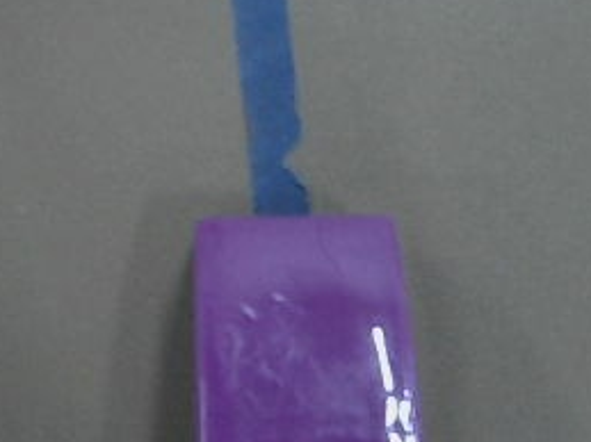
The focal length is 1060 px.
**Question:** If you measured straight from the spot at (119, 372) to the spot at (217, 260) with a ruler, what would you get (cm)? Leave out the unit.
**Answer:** 3.5

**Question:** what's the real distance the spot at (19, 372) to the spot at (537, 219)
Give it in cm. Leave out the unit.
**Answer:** 9.3

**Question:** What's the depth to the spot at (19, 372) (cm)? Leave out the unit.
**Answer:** 17.9

